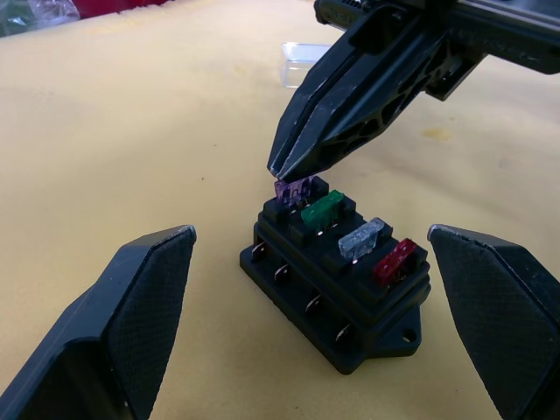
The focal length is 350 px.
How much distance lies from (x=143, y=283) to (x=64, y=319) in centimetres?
1.4

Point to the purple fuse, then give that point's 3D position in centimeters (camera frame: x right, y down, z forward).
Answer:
[294, 190], at (0.6, -0.7, 13.8)

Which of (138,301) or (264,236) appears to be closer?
(138,301)

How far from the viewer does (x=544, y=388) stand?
6.1 centimetres

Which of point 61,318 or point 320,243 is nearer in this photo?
point 61,318

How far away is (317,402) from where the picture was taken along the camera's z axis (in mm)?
114

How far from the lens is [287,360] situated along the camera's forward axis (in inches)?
4.86

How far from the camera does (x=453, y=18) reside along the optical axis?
0.380 ft

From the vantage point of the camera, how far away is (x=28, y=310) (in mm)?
128

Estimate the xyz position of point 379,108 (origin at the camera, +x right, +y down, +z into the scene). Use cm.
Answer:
(3.4, -3.3, 11.8)

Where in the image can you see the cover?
(297, 64)

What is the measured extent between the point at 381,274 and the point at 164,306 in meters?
0.068

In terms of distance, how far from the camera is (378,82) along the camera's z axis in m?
0.118

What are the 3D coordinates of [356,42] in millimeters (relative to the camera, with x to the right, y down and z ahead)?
(29, -62, 132)

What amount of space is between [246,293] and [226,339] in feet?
0.069

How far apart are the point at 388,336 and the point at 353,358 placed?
0.052ft

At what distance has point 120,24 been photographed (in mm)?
359

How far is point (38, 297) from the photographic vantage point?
0.132m

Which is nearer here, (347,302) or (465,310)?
(465,310)
